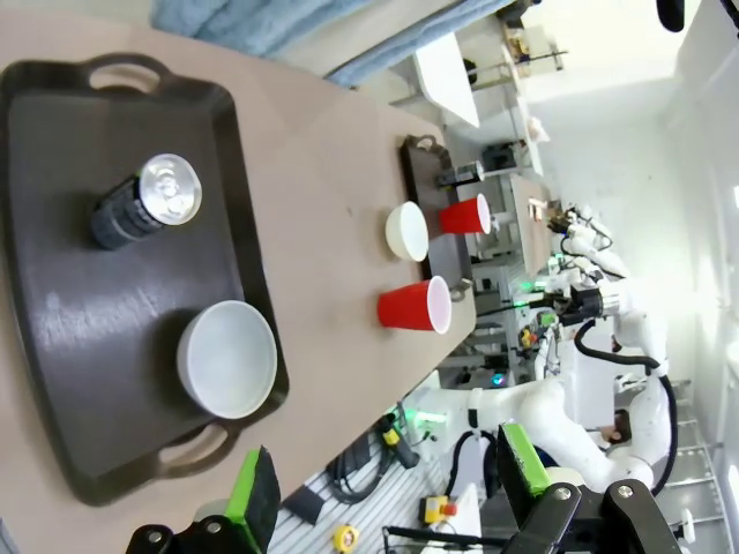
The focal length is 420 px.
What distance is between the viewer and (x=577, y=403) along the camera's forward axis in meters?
2.243

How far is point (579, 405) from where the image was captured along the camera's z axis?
223.3 centimetres

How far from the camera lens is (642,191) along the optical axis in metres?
4.142

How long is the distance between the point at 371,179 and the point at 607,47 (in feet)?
14.183

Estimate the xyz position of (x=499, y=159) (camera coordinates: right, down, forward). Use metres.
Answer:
(1.626, -1.544, 4.909)

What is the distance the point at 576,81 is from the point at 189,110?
172.73 inches

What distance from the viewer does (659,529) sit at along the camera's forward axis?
65 millimetres

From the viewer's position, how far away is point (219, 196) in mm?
454

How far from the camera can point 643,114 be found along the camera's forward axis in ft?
12.583

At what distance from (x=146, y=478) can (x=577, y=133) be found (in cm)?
535.5

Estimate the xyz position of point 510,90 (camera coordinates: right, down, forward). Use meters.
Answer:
(1.429, -1.945, 3.754)

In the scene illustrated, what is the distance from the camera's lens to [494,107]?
13.500 feet

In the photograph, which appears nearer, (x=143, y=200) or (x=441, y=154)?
(x=143, y=200)

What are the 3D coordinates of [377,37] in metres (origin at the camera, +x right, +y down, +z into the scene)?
(0.013, -0.397, 0.596)

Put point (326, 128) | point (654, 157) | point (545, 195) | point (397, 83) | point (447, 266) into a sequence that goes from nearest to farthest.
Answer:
point (326, 128), point (447, 266), point (397, 83), point (545, 195), point (654, 157)

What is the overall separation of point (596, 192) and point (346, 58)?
15.731 feet

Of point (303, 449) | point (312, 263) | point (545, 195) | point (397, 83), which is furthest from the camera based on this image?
point (545, 195)

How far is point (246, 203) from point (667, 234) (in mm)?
5152

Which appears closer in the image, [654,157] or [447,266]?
[447,266]

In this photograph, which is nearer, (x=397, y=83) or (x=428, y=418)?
(x=428, y=418)

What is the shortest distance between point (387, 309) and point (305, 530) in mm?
448

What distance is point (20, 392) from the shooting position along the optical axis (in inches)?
9.38

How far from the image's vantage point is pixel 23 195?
25.6 cm
